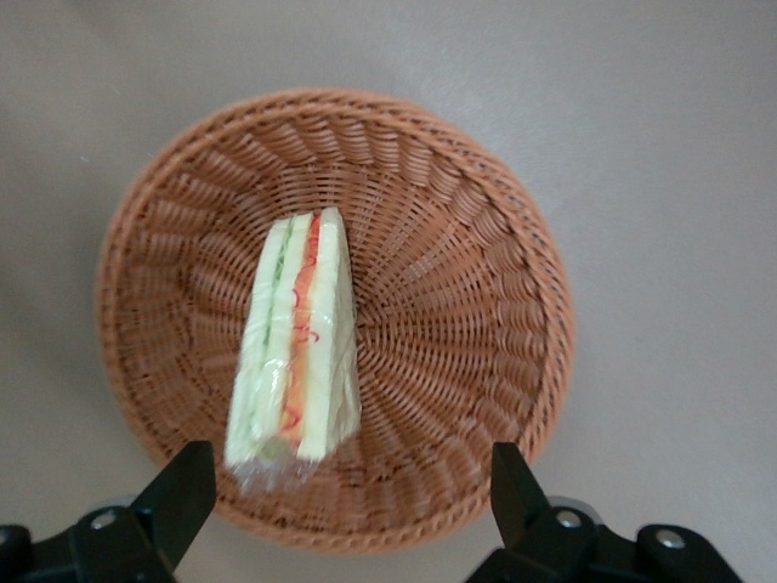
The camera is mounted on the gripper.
Input: How far forward until the jaws are level with the basket at (419,322)? Answer in a sentence.
Output: That'd be 158 millimeters.
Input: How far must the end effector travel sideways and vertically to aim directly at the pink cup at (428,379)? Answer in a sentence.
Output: The camera can't see the pink cup from here.
